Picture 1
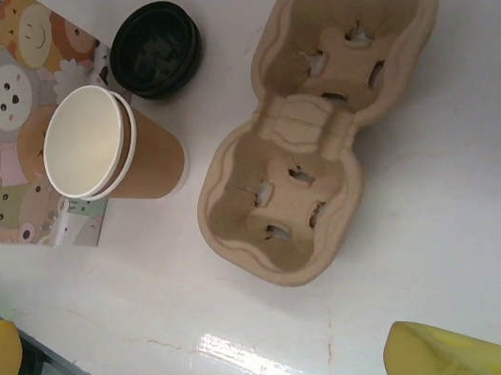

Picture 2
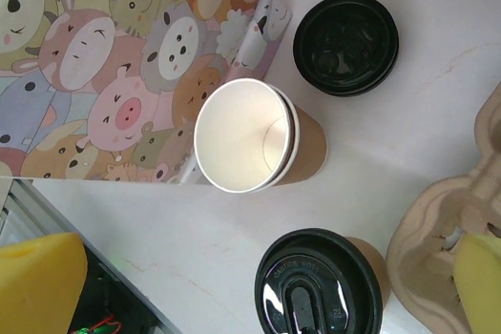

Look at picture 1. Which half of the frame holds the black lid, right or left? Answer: left
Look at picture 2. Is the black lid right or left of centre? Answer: right
